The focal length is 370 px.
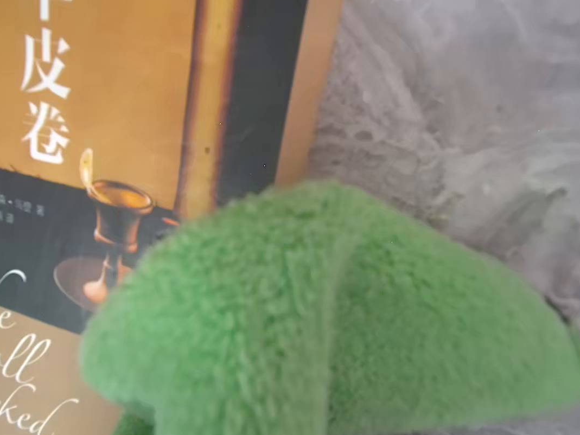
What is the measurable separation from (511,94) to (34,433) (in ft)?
0.628

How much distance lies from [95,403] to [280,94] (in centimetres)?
11.4

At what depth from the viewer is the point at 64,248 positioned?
102 mm

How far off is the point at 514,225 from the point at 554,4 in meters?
0.048

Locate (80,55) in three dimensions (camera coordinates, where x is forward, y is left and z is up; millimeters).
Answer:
(97, 59, 42)

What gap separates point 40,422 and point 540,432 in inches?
6.28

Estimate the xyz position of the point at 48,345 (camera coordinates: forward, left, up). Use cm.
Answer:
(10.6, 8.0, -4.0)

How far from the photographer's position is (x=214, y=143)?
95 millimetres

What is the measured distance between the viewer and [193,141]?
95 mm

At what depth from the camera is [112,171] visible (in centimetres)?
10.3

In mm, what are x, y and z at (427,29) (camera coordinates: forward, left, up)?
(104, -33, 43)

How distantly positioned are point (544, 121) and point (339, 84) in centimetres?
5.0

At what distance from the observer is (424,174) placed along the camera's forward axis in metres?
0.108

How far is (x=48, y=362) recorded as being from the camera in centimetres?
10.8

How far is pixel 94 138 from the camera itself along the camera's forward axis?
101 millimetres

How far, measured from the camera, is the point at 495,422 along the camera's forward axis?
0.115 m

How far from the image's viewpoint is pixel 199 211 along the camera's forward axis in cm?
9.5

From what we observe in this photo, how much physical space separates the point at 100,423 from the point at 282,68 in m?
0.126
